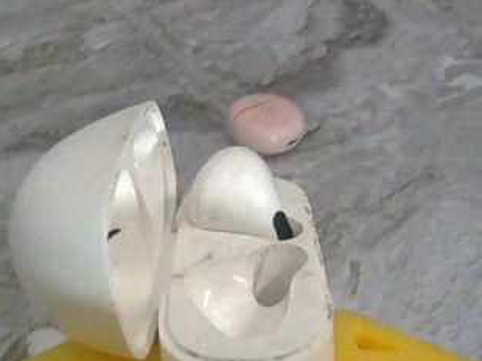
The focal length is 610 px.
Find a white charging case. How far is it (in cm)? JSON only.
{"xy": [246, 346], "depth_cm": 6.4}
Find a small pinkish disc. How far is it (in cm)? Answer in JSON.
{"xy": [265, 122], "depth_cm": 38.0}
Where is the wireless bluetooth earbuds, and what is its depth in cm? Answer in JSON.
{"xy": [237, 190], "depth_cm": 8.4}
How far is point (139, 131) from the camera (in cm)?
8.6
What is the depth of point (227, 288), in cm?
7.4
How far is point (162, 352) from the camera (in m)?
0.07
